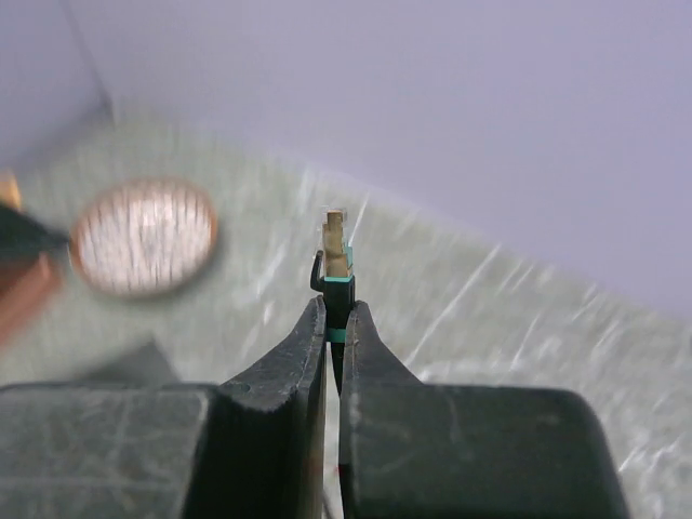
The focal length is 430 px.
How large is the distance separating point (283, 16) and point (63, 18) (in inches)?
17.54

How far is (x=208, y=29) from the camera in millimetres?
657

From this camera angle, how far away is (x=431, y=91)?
0.58 m

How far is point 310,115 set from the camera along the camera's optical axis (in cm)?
69.5

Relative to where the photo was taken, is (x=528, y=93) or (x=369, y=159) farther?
(x=369, y=159)

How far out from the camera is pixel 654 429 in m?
0.56

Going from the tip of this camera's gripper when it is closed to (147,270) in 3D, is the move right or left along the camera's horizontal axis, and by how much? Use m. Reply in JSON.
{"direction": "left", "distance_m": 0.298}

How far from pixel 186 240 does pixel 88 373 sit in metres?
0.23

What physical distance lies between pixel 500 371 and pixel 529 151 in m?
0.30

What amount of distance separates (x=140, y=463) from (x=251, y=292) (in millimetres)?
615

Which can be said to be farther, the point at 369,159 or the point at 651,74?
the point at 369,159

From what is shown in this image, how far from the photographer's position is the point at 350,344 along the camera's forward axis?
0.331 feet

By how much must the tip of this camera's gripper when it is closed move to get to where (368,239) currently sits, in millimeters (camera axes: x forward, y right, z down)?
(566, 29, -48)

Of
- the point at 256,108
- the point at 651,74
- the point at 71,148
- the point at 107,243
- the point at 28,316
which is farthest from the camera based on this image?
the point at 71,148

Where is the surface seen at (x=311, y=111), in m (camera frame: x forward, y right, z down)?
(0.688, -0.068, -0.235)

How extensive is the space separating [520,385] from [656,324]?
273 millimetres

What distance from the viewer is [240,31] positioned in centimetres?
63.5

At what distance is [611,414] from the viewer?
1.858 ft

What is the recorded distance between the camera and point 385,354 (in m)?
0.10

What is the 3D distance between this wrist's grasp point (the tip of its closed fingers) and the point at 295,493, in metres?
0.08

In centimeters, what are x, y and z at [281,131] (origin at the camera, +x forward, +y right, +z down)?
(74.7, -12.7, -22.1)

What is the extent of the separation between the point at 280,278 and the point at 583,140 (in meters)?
0.46

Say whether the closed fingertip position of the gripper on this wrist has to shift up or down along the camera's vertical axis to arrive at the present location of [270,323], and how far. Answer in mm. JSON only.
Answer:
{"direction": "down", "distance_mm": 76}

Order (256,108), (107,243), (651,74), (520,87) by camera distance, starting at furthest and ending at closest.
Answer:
(256,108) > (107,243) > (520,87) > (651,74)

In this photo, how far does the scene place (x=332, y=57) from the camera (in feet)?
1.97

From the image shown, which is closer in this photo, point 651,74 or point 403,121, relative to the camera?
point 651,74

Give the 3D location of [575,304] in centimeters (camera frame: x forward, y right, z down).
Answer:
(67.4, 35.3, 7.5)
